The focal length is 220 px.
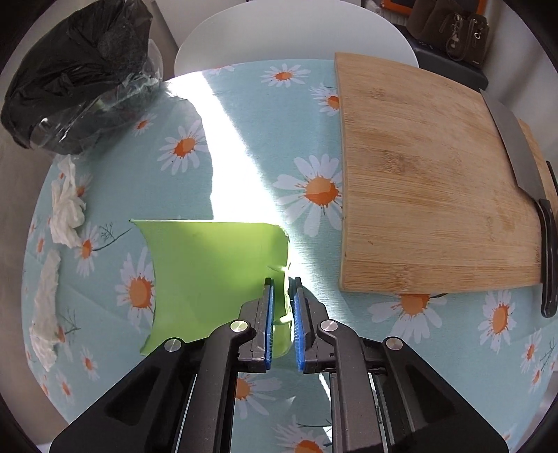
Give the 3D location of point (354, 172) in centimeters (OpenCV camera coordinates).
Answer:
(4.9, -3.8, 12.9)

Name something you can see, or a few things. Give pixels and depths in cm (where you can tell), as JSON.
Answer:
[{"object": "knife", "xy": [513, 146]}, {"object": "wooden cutting board", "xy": [429, 174], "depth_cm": 12.1}, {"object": "bin", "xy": [70, 70]}, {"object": "green paper", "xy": [216, 272], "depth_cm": 13.3}]

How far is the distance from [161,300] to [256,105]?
190 millimetres

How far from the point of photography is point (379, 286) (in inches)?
4.28

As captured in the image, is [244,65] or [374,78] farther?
[244,65]

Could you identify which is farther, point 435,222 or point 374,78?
point 374,78

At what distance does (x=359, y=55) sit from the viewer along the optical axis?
169 millimetres

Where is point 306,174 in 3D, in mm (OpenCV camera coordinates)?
(20, -41, 151)

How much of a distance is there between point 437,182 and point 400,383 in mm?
134

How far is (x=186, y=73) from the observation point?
0.801 feet

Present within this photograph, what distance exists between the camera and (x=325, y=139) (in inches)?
6.22

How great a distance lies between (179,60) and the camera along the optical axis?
0.808 ft

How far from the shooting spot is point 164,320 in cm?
13.3

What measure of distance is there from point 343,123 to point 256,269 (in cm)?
12.4

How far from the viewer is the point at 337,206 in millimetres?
141

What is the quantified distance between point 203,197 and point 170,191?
0.04 meters

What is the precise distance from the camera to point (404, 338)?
110 millimetres

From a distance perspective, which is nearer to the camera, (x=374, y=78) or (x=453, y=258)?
(x=453, y=258)
